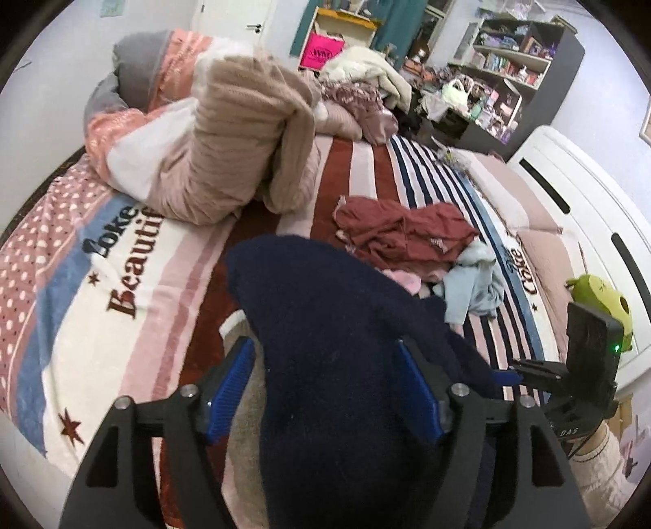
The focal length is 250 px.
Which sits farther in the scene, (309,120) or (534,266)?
(534,266)

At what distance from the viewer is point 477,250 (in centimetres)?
43.0

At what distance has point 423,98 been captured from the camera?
162.0 centimetres

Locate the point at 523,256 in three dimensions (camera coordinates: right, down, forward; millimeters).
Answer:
(794, -75, 759)

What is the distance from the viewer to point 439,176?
0.93 metres

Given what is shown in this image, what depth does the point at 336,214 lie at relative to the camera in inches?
19.38

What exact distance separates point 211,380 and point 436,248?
44.6 cm

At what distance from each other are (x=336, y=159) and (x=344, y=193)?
0.599 feet

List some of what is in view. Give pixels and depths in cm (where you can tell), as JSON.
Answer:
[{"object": "bundled tan quilt", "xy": [240, 142], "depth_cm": 25.0}, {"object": "cluttered shelf", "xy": [508, 73]}, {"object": "white headboard", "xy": [577, 195]}, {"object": "dark navy knit garment", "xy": [337, 358]}]

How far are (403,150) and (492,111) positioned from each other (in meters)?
1.36

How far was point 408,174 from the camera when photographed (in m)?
0.82

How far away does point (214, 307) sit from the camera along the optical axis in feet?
1.03

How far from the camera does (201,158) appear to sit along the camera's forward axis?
0.26 m

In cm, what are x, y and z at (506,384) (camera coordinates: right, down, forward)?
(20.7, 12.4, 20.6)

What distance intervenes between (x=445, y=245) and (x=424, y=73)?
9.044 ft

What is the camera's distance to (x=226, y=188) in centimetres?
30.3

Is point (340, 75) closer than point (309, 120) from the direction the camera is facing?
No

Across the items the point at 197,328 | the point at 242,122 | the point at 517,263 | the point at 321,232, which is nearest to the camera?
the point at 242,122
